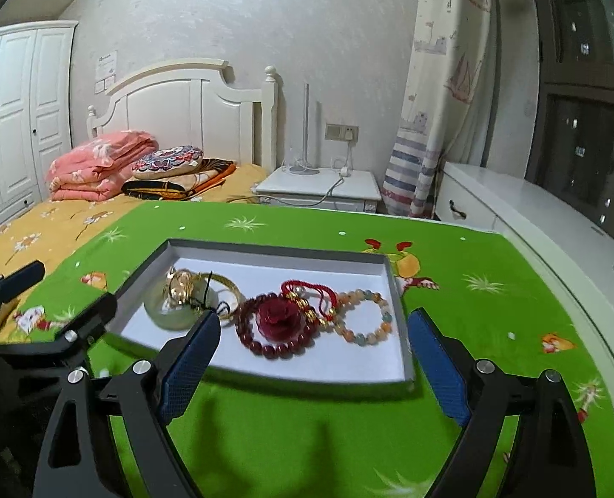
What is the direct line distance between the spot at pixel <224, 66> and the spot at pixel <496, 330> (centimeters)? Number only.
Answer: 156.5
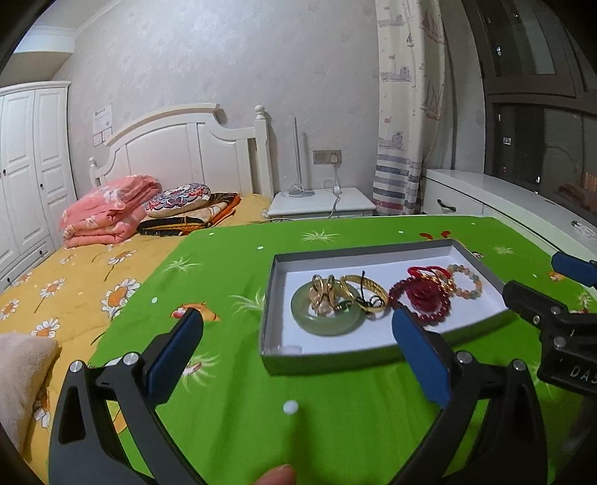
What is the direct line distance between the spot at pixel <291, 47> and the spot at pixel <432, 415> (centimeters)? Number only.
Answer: 163.9
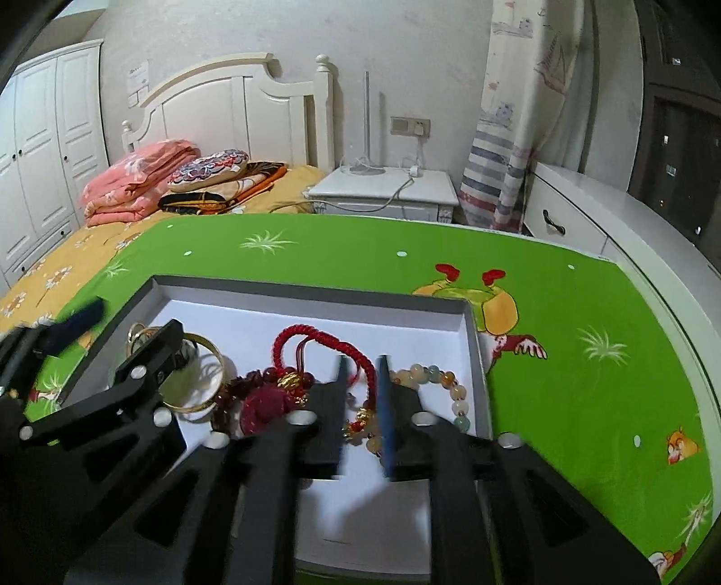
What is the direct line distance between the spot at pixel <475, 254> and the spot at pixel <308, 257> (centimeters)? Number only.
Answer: 18.5
